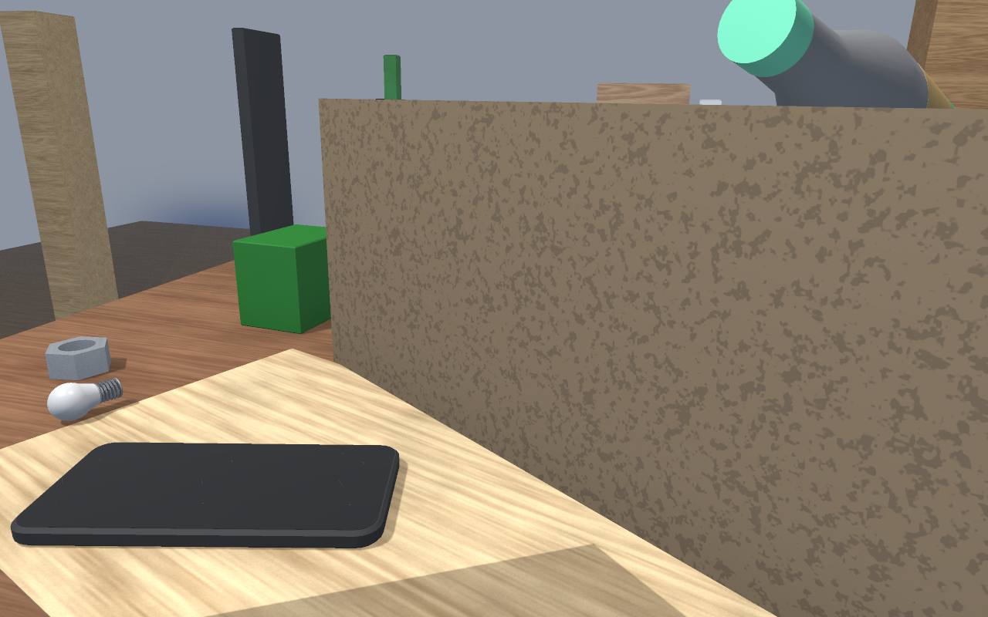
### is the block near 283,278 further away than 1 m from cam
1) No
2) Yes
1

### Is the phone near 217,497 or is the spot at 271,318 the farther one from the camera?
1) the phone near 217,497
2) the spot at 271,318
2

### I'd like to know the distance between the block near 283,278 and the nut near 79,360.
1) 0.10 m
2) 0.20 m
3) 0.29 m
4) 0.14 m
4

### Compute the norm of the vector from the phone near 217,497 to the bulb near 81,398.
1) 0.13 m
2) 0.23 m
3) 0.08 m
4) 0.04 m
1

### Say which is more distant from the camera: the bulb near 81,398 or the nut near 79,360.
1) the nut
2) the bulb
1

